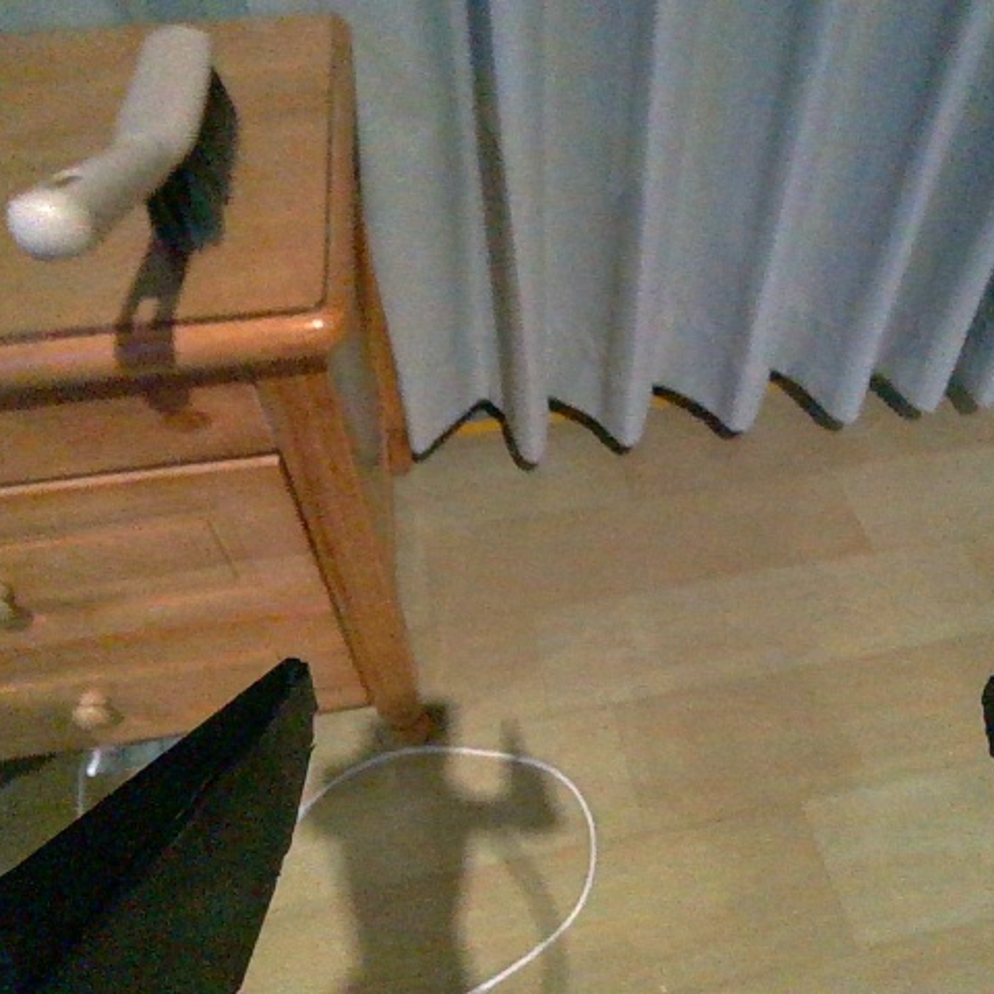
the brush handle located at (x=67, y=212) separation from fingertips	27 centimeters
